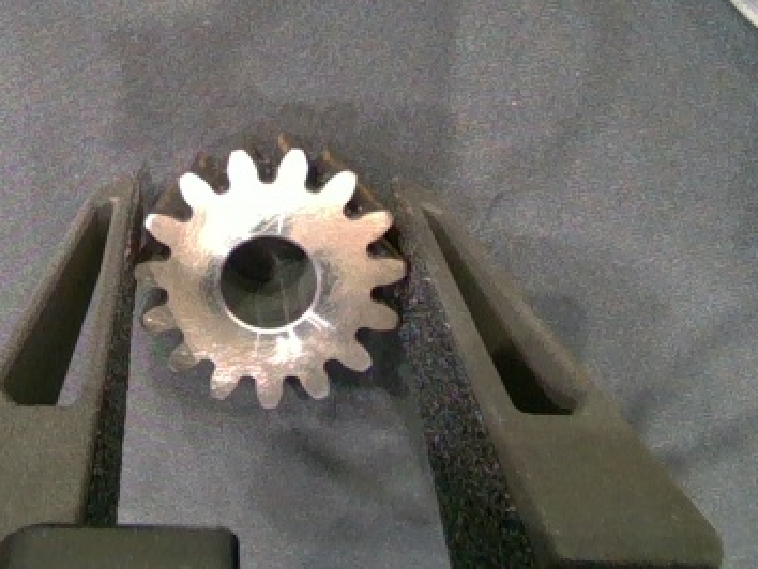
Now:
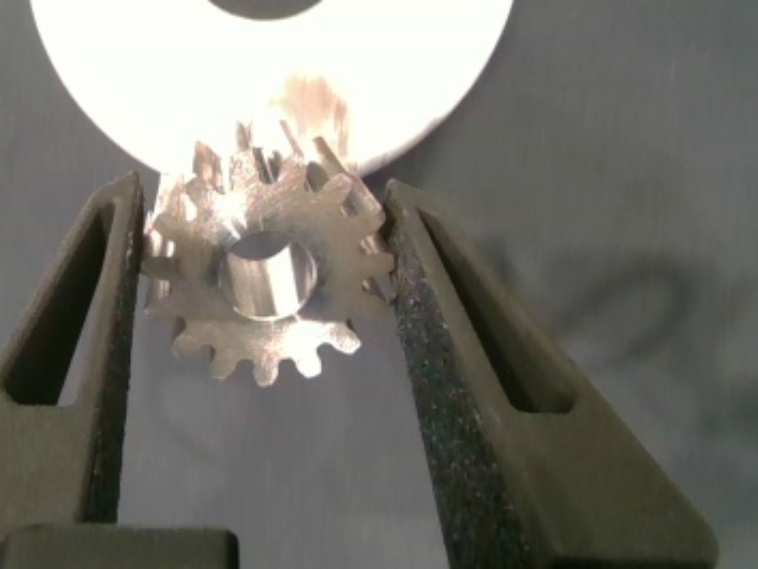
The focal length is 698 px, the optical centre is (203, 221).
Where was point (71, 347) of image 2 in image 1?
on the gripper
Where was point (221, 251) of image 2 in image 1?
moved
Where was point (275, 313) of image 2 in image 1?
moved
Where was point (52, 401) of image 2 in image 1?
on the gripper
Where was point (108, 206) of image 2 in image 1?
on the gripper
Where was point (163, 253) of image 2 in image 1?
moved
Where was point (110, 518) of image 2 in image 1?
on the gripper
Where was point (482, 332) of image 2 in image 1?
on the gripper
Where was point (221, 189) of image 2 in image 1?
moved
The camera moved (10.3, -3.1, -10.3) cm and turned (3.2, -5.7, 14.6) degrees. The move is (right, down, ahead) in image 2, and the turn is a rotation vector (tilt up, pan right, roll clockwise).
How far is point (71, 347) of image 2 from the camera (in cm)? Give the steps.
Match in image 1: it moves with the camera, so can't triangulate
Depth ~ 9.3 cm
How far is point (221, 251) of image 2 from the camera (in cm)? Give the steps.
Match in image 1: it moved, so can't triangulate
Depth ~ 11.3 cm
